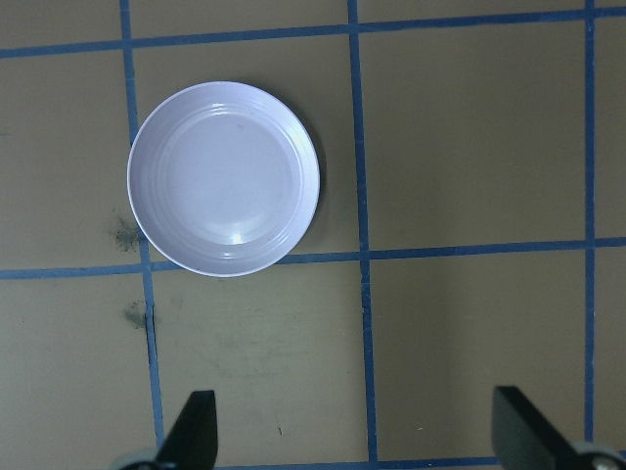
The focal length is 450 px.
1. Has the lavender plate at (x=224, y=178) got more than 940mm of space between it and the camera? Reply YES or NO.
NO
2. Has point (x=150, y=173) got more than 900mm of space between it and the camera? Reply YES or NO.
NO
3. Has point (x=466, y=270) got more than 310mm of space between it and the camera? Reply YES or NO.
YES
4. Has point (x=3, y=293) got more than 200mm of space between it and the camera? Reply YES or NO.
YES
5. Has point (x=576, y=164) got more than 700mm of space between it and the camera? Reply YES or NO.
NO
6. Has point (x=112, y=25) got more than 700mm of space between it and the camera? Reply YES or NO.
NO
